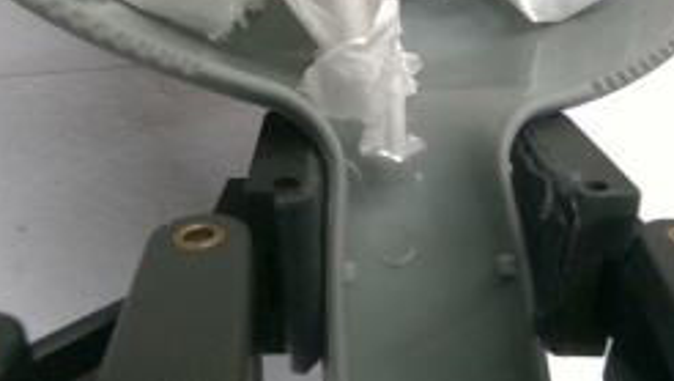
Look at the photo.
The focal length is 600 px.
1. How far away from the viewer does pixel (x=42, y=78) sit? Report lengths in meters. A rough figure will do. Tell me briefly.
Seen from the camera, pixel (x=42, y=78) lies at a depth of 0.16 meters.
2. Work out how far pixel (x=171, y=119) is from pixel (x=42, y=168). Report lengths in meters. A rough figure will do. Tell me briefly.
In the real scene, pixel (x=171, y=119) and pixel (x=42, y=168) are separated by 0.03 meters, point to point.
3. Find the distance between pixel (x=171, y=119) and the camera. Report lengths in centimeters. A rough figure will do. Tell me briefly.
Looking through the camera, pixel (x=171, y=119) is about 16 centimeters away.
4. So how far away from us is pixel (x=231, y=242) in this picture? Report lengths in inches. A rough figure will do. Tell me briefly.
Looking through the camera, pixel (x=231, y=242) is about 3 inches away.
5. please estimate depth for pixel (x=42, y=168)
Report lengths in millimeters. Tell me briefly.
The depth of pixel (x=42, y=168) is 146 millimeters.
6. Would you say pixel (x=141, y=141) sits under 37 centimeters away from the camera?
yes
